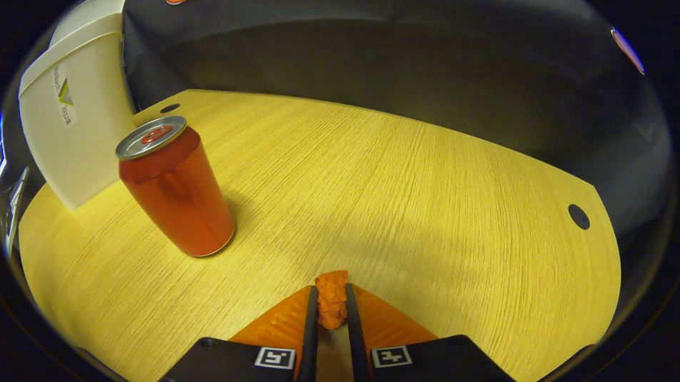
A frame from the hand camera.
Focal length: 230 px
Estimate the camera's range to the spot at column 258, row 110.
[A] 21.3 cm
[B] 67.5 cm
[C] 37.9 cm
C
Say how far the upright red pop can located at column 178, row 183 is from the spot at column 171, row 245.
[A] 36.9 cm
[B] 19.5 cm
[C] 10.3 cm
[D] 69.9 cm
C
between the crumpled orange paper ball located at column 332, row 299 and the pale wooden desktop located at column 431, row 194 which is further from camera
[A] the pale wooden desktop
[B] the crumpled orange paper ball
A
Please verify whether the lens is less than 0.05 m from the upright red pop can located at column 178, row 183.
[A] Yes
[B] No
B
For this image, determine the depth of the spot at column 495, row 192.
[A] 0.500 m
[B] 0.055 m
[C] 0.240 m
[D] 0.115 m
C
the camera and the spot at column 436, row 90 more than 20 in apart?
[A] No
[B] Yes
A
